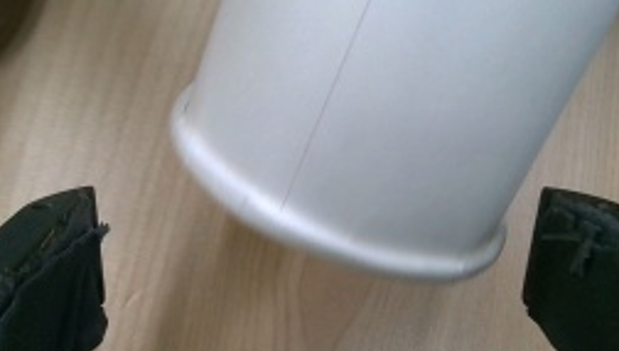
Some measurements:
* **sensor-to-surface at [372, 25] distance:** 3 inches
* **the cup @ [404, 72] distance from viewpoint:** 3 inches
* **measured depth of the surface at [79, 335]:** 3 inches
* **distance to the surface at [504, 285] minus distance to the surface at [271, 89]:** 4 inches
* **point-to-point distance the surface at [372, 25]–the surface at [504, 285]:** 5 inches
* **the surface at [52, 332] distance from viewpoint:** 3 inches
* **the surface at [345, 67] to the surface at [79, 335] straight line:** 2 inches
